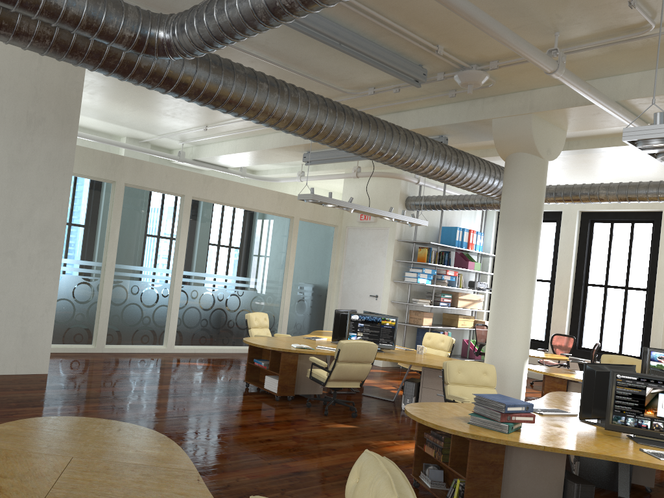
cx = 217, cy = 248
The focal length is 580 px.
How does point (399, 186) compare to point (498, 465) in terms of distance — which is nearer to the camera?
point (498, 465)

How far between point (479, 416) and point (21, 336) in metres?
5.68

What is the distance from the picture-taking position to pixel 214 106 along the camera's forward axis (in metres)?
5.71

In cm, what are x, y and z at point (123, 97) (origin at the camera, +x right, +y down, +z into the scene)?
(-161, -260, 987)

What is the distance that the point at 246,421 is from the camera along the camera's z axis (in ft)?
22.1

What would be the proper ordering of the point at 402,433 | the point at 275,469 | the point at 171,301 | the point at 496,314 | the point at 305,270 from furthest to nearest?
the point at 305,270
the point at 171,301
the point at 496,314
the point at 402,433
the point at 275,469

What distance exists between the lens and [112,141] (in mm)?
12086

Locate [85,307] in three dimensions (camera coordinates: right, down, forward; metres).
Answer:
(-2.28, 1.02, 10.00)

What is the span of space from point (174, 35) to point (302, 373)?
5366 mm

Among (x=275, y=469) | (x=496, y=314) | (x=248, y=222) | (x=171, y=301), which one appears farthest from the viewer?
(x=248, y=222)

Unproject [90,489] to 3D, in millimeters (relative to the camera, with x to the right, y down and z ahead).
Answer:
(-552, 1049, 2504)

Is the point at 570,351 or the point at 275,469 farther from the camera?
the point at 570,351

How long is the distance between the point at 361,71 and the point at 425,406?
428cm

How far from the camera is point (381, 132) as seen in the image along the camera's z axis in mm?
6949

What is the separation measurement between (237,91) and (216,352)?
7.05 metres

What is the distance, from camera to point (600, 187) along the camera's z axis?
9063 millimetres

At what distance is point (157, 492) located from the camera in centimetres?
256

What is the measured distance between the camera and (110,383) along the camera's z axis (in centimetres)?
784

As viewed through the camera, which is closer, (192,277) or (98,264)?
(98,264)

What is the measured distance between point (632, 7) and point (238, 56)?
4080 millimetres

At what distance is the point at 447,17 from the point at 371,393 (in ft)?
19.3

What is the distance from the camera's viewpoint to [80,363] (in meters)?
8.97

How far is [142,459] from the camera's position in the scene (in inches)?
116
